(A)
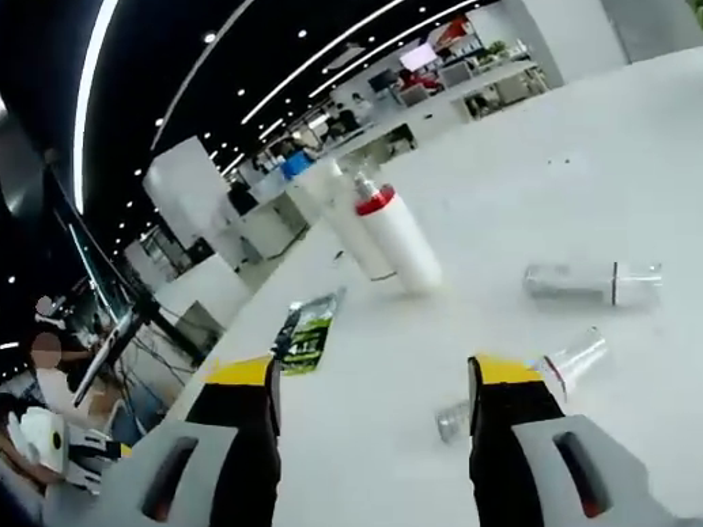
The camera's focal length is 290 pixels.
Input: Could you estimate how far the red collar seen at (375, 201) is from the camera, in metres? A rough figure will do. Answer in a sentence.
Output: In this image, the depth of the red collar seen at (375, 201) is roughly 0.3 m.
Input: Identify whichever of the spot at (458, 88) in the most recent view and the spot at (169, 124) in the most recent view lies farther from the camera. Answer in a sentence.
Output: In terms of distance to the camera, between the spot at (458, 88) in the most recent view and the spot at (169, 124) in the most recent view the larger belongs to the spot at (169, 124) in the most recent view.
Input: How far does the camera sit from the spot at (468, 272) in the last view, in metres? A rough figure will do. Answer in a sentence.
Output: The distance between the lens and the spot at (468, 272) in the last view is 0.3 m.
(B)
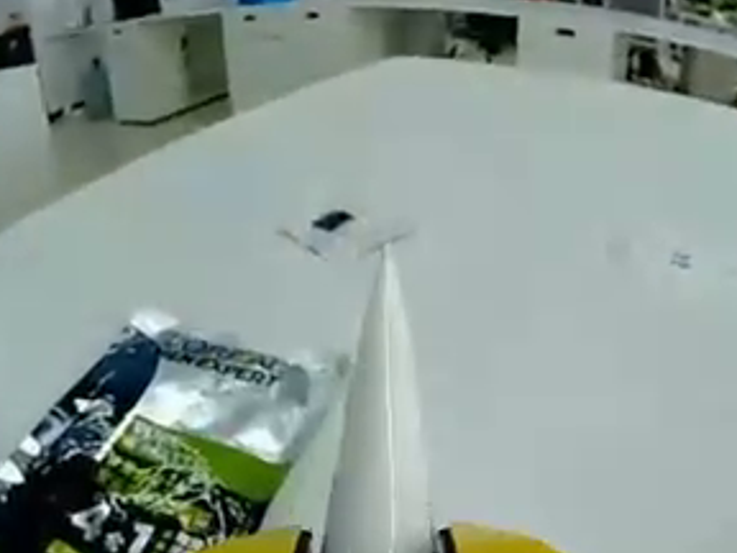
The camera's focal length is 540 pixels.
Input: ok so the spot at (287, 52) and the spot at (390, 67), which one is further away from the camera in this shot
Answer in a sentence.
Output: Seen from the camera, of the spot at (287, 52) and the spot at (390, 67) the further one is the spot at (287, 52).
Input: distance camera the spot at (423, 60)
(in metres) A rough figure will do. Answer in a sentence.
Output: Along the camera's viewing axis, the spot at (423, 60) is 0.9 m out.
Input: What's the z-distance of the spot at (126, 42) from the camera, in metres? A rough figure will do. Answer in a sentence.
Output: By my estimate, the spot at (126, 42) is 3.1 m from the camera.
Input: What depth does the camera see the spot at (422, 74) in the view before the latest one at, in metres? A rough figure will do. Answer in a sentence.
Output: Seen from the camera, the spot at (422, 74) in the view before the latest one lies at a depth of 3.8 m.
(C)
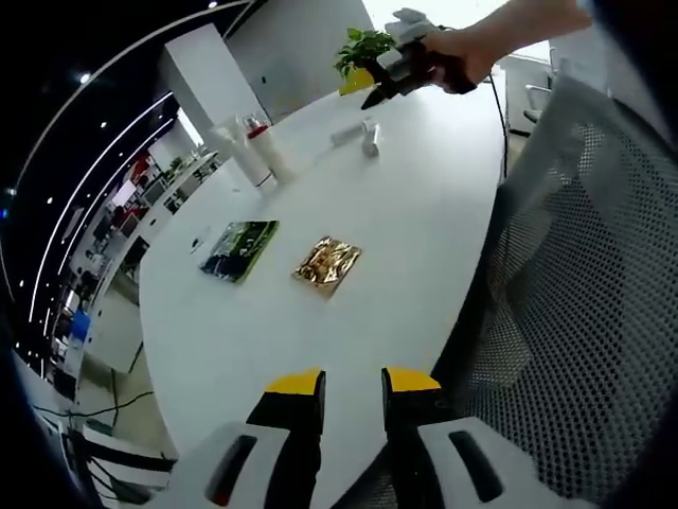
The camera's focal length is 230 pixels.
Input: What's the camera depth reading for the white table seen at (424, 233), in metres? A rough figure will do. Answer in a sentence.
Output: From the viewpoint of this photo, the white table seen at (424, 233) is 0.2 m away.
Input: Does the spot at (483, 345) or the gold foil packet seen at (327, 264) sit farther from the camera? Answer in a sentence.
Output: Between the gold foil packet seen at (327, 264) and the spot at (483, 345), the one that lies farther from the camera is the gold foil packet seen at (327, 264).
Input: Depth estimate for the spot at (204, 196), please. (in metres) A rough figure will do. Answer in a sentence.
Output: From the lens, the spot at (204, 196) is about 0.7 m away.
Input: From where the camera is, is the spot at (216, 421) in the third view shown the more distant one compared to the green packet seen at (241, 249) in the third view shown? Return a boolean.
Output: false
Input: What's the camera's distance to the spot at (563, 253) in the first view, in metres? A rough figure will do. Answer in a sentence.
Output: Relative to the camera, the spot at (563, 253) in the first view sits at a depth of 0.2 m.
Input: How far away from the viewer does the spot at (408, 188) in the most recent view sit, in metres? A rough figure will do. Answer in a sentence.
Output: The camera sees the spot at (408, 188) in the most recent view at a depth of 0.3 m.
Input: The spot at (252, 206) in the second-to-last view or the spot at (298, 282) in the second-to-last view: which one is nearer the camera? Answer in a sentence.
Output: Between the spot at (252, 206) in the second-to-last view and the spot at (298, 282) in the second-to-last view, the one closer to the camera is the spot at (298, 282) in the second-to-last view.
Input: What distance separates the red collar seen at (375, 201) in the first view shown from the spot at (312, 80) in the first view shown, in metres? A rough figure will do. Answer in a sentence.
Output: A straight line from the red collar seen at (375, 201) in the first view shown to the spot at (312, 80) in the first view shown would be 5.7 m long.
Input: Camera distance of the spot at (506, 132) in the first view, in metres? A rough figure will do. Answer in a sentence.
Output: The photo places the spot at (506, 132) in the first view at a depth of 0.6 m.
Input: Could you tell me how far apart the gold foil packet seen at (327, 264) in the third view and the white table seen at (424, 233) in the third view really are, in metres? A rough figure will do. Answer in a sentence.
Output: The real-world distance between the gold foil packet seen at (327, 264) in the third view and the white table seen at (424, 233) in the third view is approximately 0.1 m.
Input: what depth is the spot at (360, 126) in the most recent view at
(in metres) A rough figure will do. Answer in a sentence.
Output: The depth at the spot at (360, 126) in the most recent view is 0.4 m.
